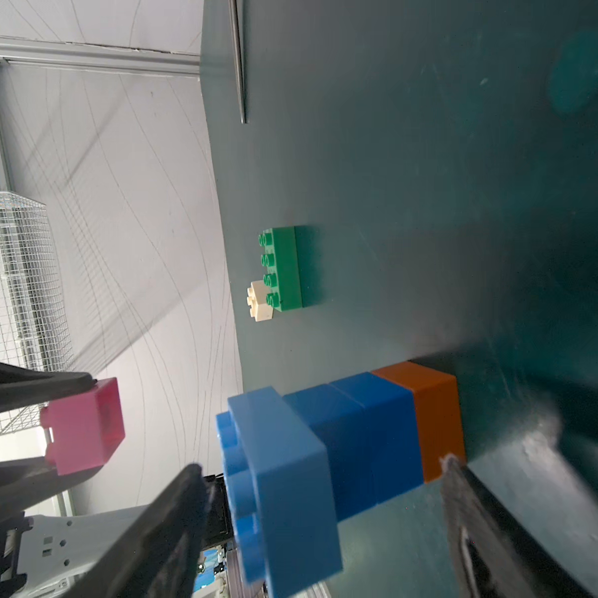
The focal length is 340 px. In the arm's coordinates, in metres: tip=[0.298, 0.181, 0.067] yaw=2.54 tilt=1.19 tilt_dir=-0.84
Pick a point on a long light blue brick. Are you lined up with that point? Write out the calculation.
Long light blue brick: at (290, 496)
Spot straight below the gripper: (362, 470)
Offset right in the image ≈ 0.010 m, ignoring height (the point only appears left of the landing spot because of the viewpoint)
Offset up in the image ≈ 0.009 m, ignoring height (the point only appears below the landing spot because of the viewpoint)
Image right, in the arm's axes = (cos(yaw), sin(yaw)) = (cos(2.54), sin(2.54)) = (-0.824, 0.566)
Image up, in the arm's axes = (-sin(yaw), cos(yaw)) = (-0.566, -0.824)
Move = offset right * image right + offset up * image up = 0.010 * (-0.824, 0.566) + 0.009 * (-0.566, -0.824) = (-0.013, -0.002) m
Goal = tip + move = (0.298, 0.181) + (-0.013, -0.002) = (0.285, 0.179) m
Distance to move = sqrt((-0.013)^2 + (-0.002)^2) = 0.013 m
Lined up (within 0.02 m)? 0.013 < 0.02, so yes
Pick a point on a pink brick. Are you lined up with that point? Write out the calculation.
Pink brick: at (81, 428)
Spot straight below the gripper: (362, 470)
Offset right in the image ≈ -0.107 m
Offset up in the image ≈ -0.030 m, ignoring height (the point only appears above the landing spot because of the viewpoint)
Image right, in the arm's axes = (cos(yaw), sin(yaw)) = (cos(2.54), sin(2.54)) = (-0.824, 0.566)
Image up, in the arm's axes = (-sin(yaw), cos(yaw)) = (-0.566, -0.824)
Move = offset right * image right + offset up * image up = -0.107 * (-0.824, 0.566) + (-0.030) * (-0.566, -0.824) = (0.105, -0.036) m
Goal = tip + move = (0.298, 0.181) + (0.105, -0.036) = (0.403, 0.145) m
Distance to move = sqrt(0.105^2 + (-0.036)^2) = 0.111 m
Lined up (within 0.02 m)? 0.111 >= 0.02, so no
